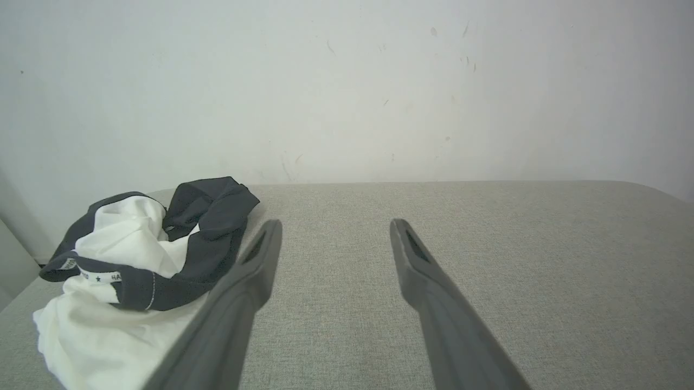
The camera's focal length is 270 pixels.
The distance from the camera to the garment near column 136, row 271 comes out to 20.6 centimeters.
Pixel column 491, row 158 has a depth from the camera of 64.0 centimeters.
As for pixel column 421, row 123 and pixel column 280, row 291, the farther away is pixel column 421, row 123.
Pixel column 512, row 117 sits 58.9 centimeters from the camera.
With pixel column 129, row 231 set to zero depth, pixel column 198, row 223 sits at 5.4 centimeters.
From where the picture was taken, pixel column 356, row 76 is about 53.9 centimeters away.
Taking depth into account, pixel column 491, row 158 and pixel column 512, row 117 are 10.3 centimeters apart.
